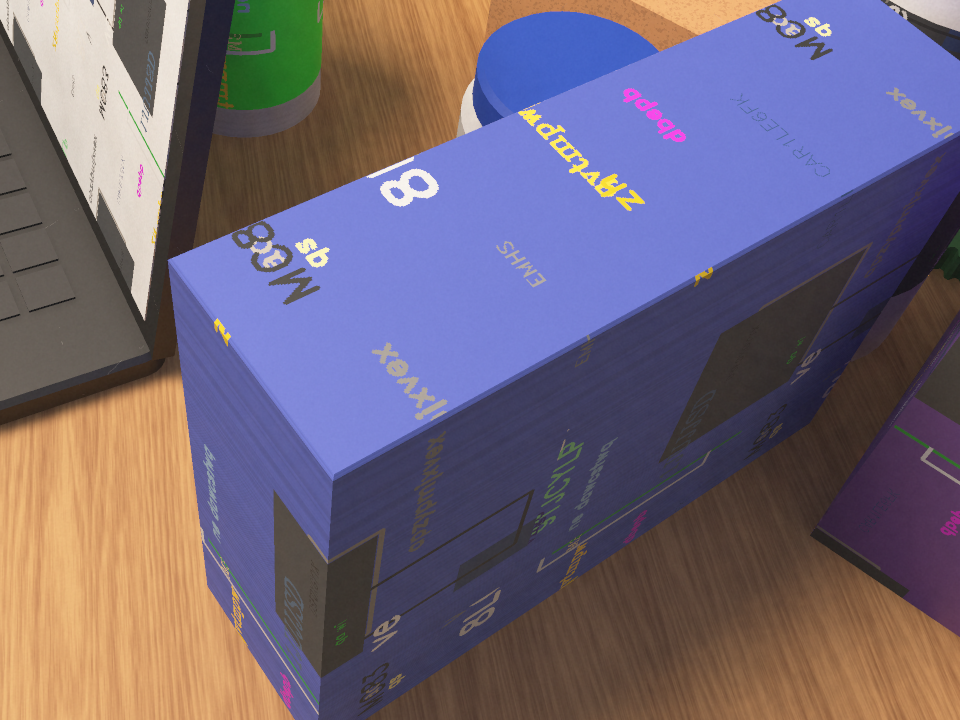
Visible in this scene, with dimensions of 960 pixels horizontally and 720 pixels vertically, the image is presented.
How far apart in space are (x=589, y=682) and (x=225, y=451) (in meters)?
0.152

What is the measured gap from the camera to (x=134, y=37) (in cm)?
35.0

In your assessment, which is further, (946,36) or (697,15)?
(697,15)

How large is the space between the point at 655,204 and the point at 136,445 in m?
0.208

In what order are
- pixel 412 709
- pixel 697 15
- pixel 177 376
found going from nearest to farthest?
pixel 412 709
pixel 177 376
pixel 697 15

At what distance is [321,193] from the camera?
1.553ft

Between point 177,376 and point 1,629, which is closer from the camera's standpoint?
point 1,629

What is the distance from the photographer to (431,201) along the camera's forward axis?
0.263 meters

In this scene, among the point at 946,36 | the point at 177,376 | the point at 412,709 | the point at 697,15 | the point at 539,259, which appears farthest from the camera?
the point at 697,15

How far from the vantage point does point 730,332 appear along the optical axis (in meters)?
0.301

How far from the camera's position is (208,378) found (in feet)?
0.849

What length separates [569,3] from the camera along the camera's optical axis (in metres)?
0.493

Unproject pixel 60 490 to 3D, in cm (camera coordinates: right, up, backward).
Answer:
(-13.5, -4.2, -38.1)

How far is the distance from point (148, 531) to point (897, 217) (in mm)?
245

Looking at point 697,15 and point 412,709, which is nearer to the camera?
point 412,709

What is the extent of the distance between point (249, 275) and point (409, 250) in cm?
3.4

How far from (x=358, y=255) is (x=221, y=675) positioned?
0.162m

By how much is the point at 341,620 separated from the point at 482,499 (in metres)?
0.043

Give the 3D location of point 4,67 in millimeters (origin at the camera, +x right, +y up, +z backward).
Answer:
(-191, 118, -475)

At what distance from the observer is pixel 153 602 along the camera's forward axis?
36.3cm

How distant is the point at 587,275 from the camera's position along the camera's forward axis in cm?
25.6

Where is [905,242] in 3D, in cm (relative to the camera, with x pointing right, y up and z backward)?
(12.3, 3.4, -34.2)

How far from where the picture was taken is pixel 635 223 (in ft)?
0.877
